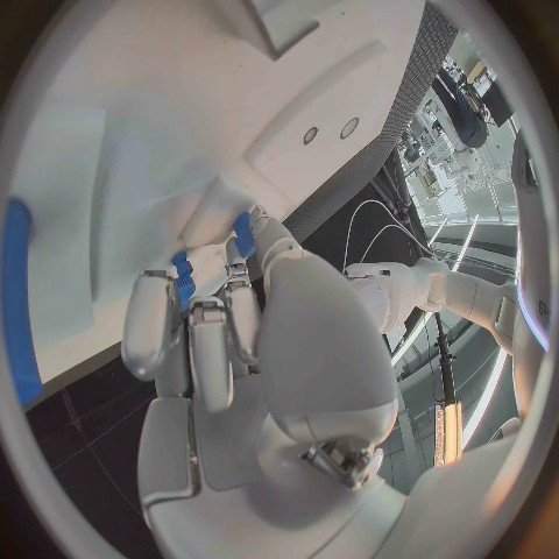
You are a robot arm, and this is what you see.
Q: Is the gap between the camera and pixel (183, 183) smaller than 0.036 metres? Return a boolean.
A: False
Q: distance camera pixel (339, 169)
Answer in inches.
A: Somewhere near 8.1 inches.
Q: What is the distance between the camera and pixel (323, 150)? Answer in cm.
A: It's 12.2 centimetres away.
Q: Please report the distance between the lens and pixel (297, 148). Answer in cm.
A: Maybe 9.9 centimetres.
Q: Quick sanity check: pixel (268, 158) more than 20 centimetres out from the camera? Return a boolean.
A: False
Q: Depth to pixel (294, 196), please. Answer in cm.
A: I'd estimate 17.2 centimetres.
